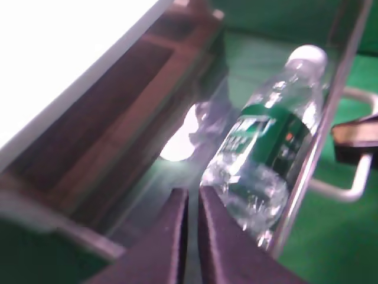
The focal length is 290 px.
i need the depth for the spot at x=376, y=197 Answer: 0.418m
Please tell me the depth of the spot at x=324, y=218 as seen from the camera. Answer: 0.413m
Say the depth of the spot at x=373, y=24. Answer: 0.499m
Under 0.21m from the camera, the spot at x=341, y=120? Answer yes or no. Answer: no
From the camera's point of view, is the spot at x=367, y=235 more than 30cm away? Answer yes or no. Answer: yes
